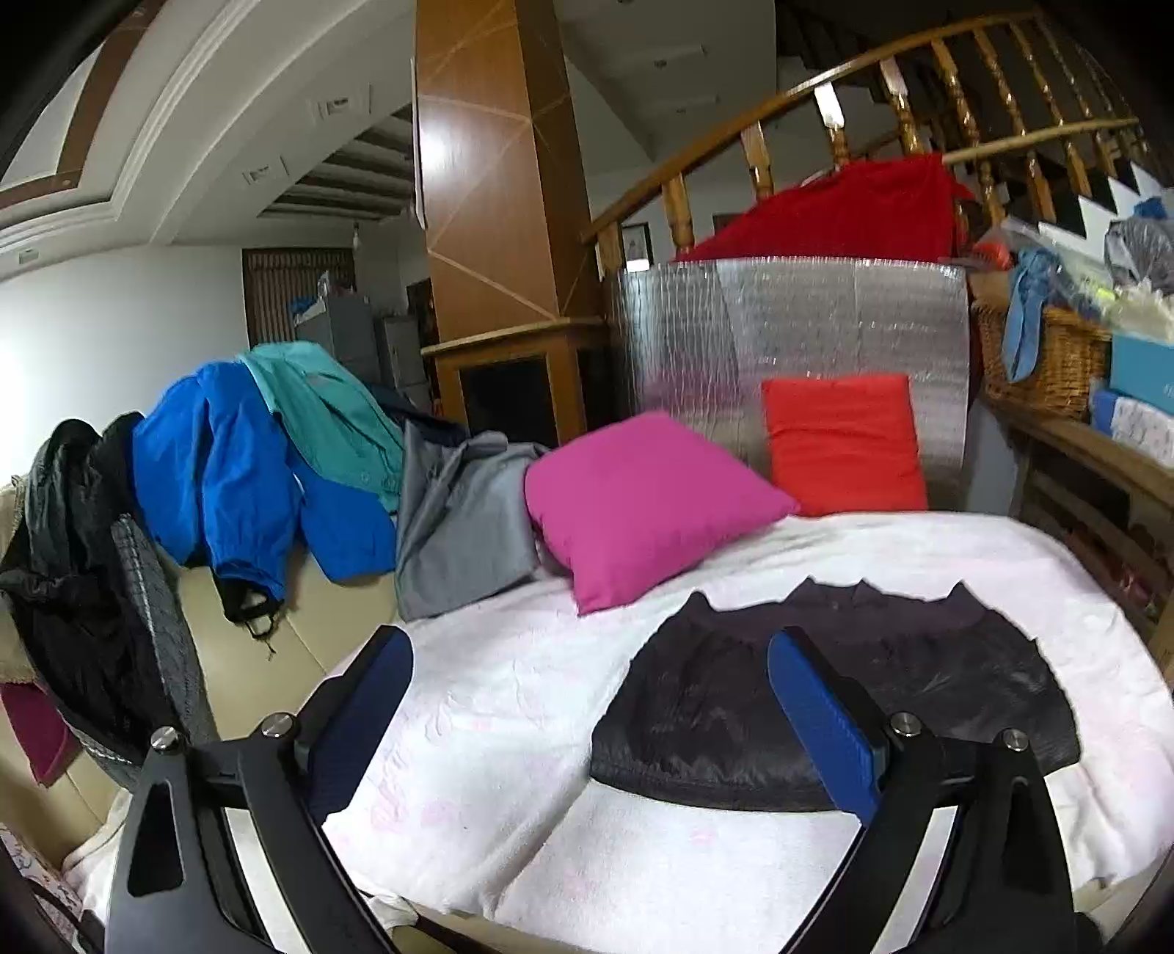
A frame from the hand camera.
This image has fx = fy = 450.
Based on the image, is the pink pillow located at (629,505) more than 20 cm across?
A. Yes
B. No
A. Yes
Using the wrist camera's axes, express the position of the large dark garment located at (695,726) relative to the red pillow located at (841,439) as left/right, up/down and forward/back distances.
A. left 49.9 cm, then up 34.5 cm, then back 57.3 cm
B. right 49.9 cm, then up 34.5 cm, then back 57.3 cm
C. left 49.9 cm, then down 34.5 cm, then back 57.3 cm
D. right 49.9 cm, then down 34.5 cm, then back 57.3 cm
C. left 49.9 cm, then down 34.5 cm, then back 57.3 cm
With respect to the picture, does the pink pillow located at (629,505) head down or up to reach the large dark garment located at (695,726)?
A. up
B. down
B. down
The pink pillow located at (629,505) is fixed in place; which horizontal direction should the red pillow located at (841,439) be shifted to reach it?
A. right
B. left
B. left
When the large dark garment located at (695,726) is the comparison point, does the pink pillow located at (629,505) sit closer to the camera or farther from it?
A. closer
B. farther
B. farther
